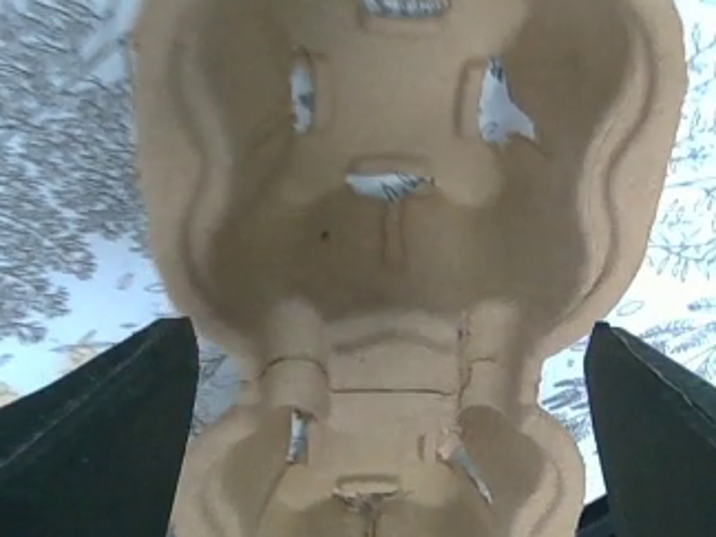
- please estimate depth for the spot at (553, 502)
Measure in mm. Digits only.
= 220
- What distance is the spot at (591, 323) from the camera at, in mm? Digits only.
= 191
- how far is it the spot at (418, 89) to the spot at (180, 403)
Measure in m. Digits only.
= 0.100
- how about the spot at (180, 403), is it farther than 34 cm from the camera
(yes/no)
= no
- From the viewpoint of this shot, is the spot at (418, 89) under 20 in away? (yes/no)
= yes
